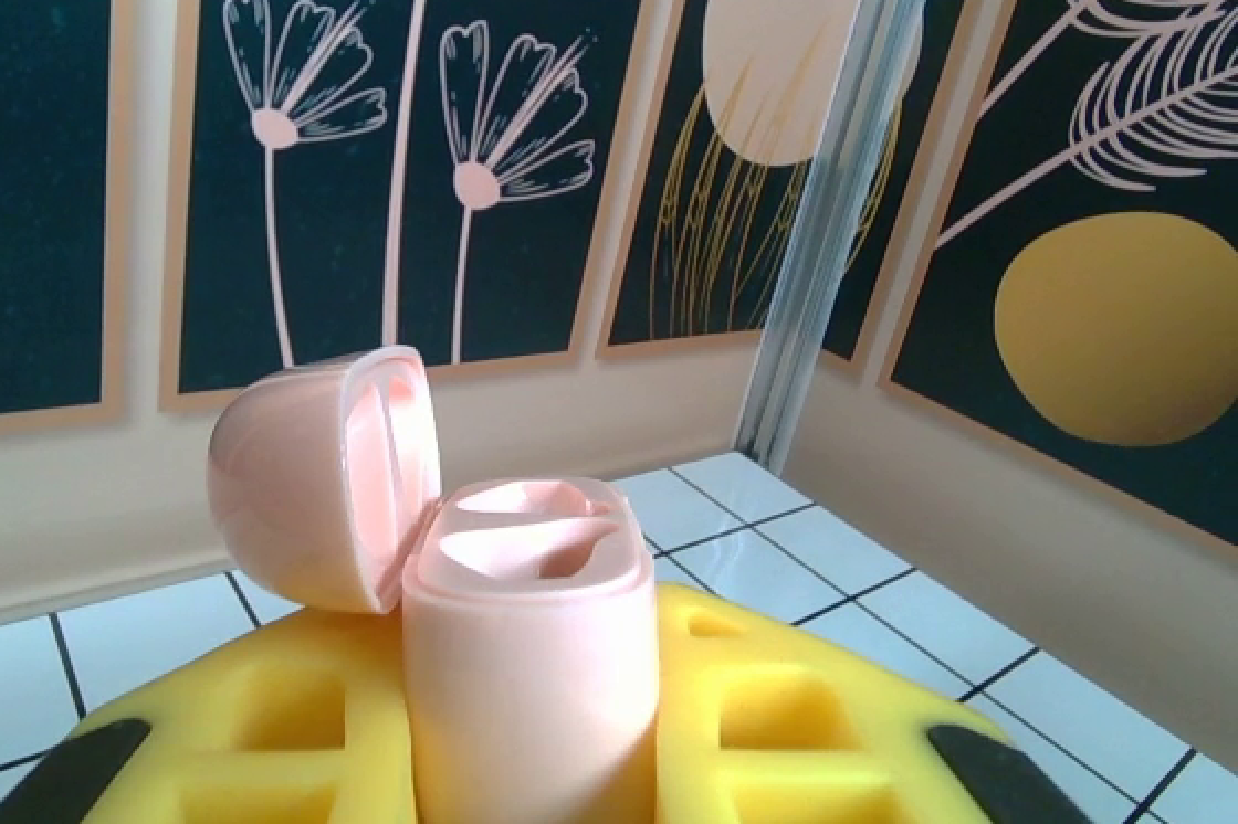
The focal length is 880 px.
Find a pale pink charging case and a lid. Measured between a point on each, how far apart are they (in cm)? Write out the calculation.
Pale pink charging case: at (341, 533), depth ≈ 6.7 cm
Lid: at (321, 462), depth ≈ 6.6 cm
Difference across the image ≈ 0.6 cm
Depth difference = 6.7 − 6.6 = 0.1 cm
Distance = √(difference across the image² + depth difference²) = √(0.6² + 0.1²) = 0.6 cm
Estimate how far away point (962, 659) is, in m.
0.604
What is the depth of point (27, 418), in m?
0.481
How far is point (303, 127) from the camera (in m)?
0.514
